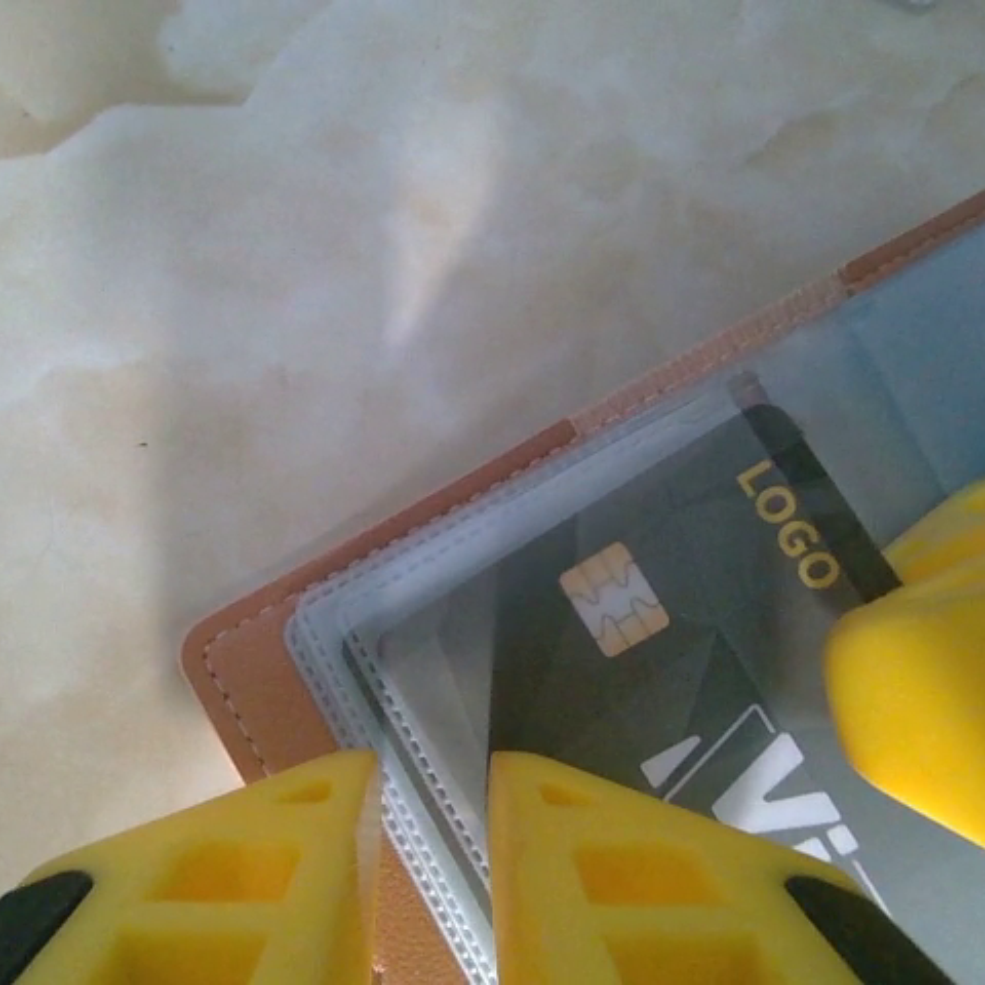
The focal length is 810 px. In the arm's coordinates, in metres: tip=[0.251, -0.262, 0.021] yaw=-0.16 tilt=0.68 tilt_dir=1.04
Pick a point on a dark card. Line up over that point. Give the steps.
Dark card: at (649, 596)
Spot straight below the gripper: (429, 789)
Gap right in the image ≈ 0.031 m
Gap up in the image ≈ 0.024 m
Image right, in the arm's axes = (cos(yaw), sin(yaw)) = (cos(-0.16), sin(-0.16)) = (0.987, -0.159)
Image up, in the arm's axes = (-sin(yaw), cos(yaw)) = (0.159, 0.987)
Move = gap right * image right + gap up * image up = 0.031 * (0.987, -0.159) + 0.024 * (0.159, 0.987) = (0.034, 0.019) m
New position = tip + move = (0.251, -0.262) + (0.034, 0.019) = (0.285, -0.243) m
Length of the move = sqrt(0.034^2 + 0.019^2) = 0.039 m
Lined up to begin with (within 0.02 m)? 0.039 >= 0.02, so no
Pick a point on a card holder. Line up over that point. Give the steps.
Card holder: at (255, 698)
Spot straight below the gripper: (429, 789)
Gap right in the image ≈ -0.021 m
Gap up in the image ≈ 0.011 m
Image right, in the arm's axes = (cos(yaw), sin(yaw)) = (cos(-0.16), sin(-0.16)) = (0.987, -0.159)
Image up, in the arm's axes = (-sin(yaw), cos(yaw)) = (0.159, 0.987)
Move = gap right * image right + gap up * image up = -0.021 * (0.987, -0.159) + 0.011 * (0.159, 0.987) = (-0.019, 0.014) m
New position = tip + move = (0.251, -0.262) + (-0.019, 0.014) = (0.232, -0.248) m
Length of the move = sqrt((-0.019)^2 + 0.014^2) = 0.024 m
Lined up to begin with (within 0.02 m)? 0.024 >= 0.02, so no
